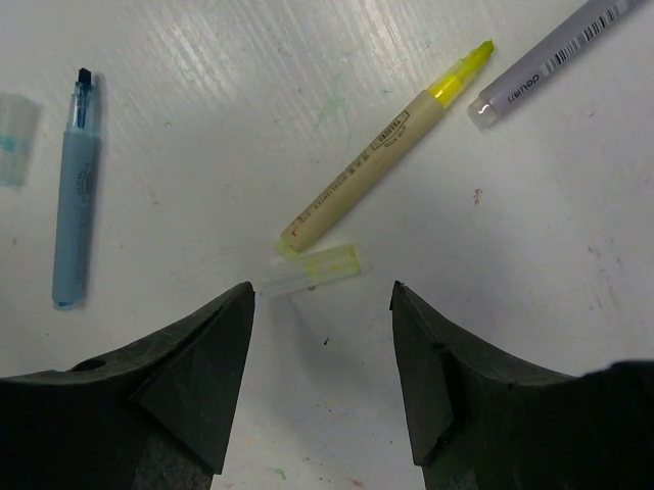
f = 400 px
Input: Depth of the pale blue pen cap at (18, 112) from the viewer? Reply in plain English.
Output: The picture puts the pale blue pen cap at (18, 112) at a depth of 16.9cm.
Input: lateral delta fingertips to the pale blue pen cap at (18, 112)
Reply in plain English.
Output: With respect to the gripper tips, the lateral displacement of the pale blue pen cap at (18, 112) is 12.9cm left.
